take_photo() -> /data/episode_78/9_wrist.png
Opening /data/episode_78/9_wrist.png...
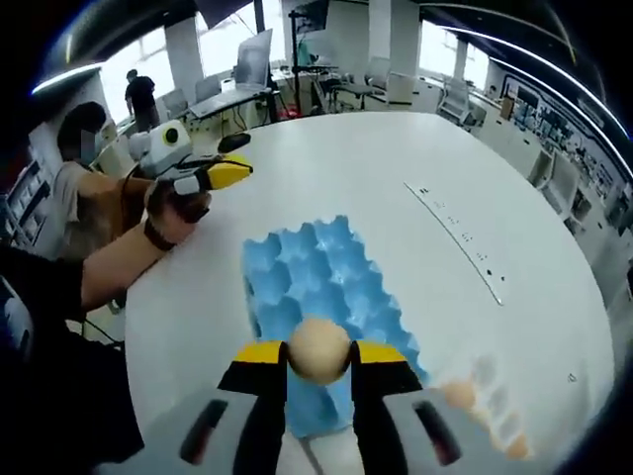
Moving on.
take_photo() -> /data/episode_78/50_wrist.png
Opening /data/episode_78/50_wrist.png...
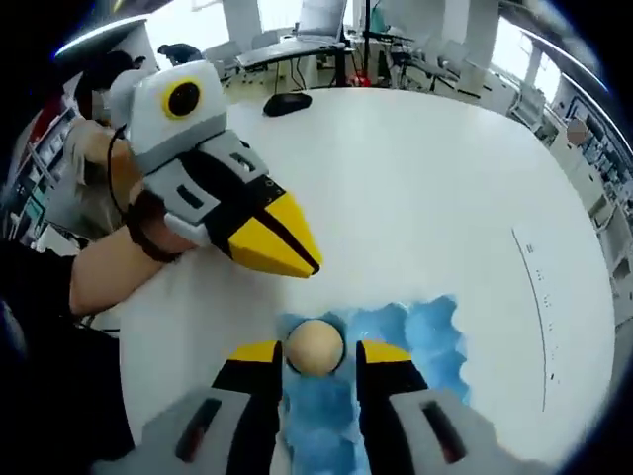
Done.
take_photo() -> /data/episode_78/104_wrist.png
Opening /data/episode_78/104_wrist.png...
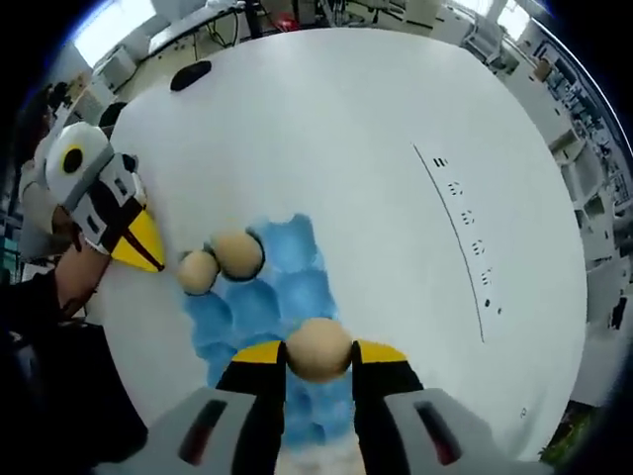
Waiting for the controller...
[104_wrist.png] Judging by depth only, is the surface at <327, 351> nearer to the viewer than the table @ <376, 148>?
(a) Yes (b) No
(a) Yes
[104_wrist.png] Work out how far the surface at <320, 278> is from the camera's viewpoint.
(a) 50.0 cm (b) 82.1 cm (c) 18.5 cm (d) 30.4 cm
(c) 18.5 cm
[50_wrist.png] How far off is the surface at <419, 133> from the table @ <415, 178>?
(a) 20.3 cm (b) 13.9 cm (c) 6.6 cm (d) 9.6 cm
(b) 13.9 cm
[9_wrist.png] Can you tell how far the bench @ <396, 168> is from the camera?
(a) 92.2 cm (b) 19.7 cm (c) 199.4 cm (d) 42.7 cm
(d) 42.7 cm
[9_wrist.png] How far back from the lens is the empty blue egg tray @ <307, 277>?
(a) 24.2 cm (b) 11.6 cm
(a) 24.2 cm
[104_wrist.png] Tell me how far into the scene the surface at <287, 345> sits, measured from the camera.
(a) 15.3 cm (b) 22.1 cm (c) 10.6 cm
(c) 10.6 cm
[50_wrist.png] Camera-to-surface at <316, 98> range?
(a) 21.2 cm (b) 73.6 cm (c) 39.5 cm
(c) 39.5 cm
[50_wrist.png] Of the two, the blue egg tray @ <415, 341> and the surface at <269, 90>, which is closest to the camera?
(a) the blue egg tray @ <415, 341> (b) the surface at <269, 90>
(a) the blue egg tray @ <415, 341>
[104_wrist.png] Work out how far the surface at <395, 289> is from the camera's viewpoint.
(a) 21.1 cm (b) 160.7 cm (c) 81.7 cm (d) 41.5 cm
(a) 21.1 cm
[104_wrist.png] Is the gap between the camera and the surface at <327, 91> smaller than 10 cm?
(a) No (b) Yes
(a) No
